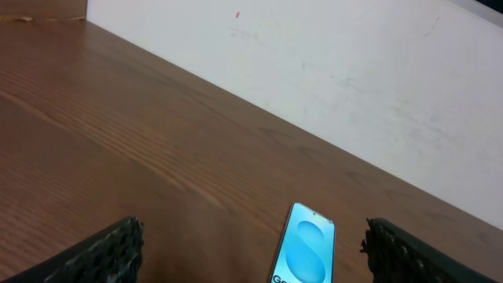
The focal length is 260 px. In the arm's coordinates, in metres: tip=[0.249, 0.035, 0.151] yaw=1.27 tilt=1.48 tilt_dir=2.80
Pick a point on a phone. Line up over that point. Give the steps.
Phone: at (306, 250)
Spot straight below the gripper: below the picture
Gap right in the picture ≈ 0.139 m
Gap up in the picture ≈ 0.131 m
Picture right, in the arm's axes = (cos(yaw), sin(yaw)) = (cos(1.27), sin(1.27)) = (0.296, 0.955)
Picture up, in the arm's axes = (-sin(yaw), cos(yaw)) = (-0.955, 0.296)
Move = gap right * picture right + gap up * picture up = 0.139 * (0.296, 0.955) + 0.131 * (-0.955, 0.296) = (-0.084, 0.172) m
New position = tip + move = (0.249, 0.035) + (-0.084, 0.172) = (0.165, 0.207) m
Length of the move = sqrt((-0.084)^2 + 0.172^2) = 0.191 m
Lined up to begin with (within 0.02 m)? 0.191 >= 0.02, so no
